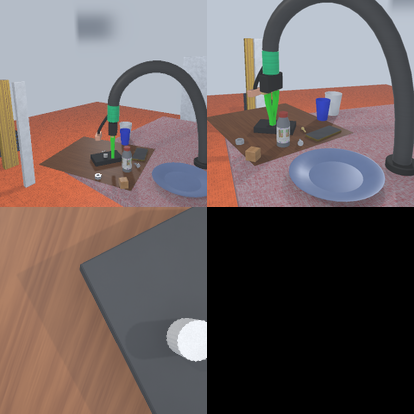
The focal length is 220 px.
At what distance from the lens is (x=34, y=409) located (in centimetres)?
14.4

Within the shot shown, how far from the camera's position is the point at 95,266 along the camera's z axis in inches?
4.81

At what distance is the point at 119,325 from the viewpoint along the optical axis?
125mm

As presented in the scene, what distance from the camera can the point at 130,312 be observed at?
0.413 feet

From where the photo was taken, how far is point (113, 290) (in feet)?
0.407

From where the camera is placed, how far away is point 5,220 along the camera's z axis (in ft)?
0.449

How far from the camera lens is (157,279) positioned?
127 mm

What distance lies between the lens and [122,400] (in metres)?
0.152
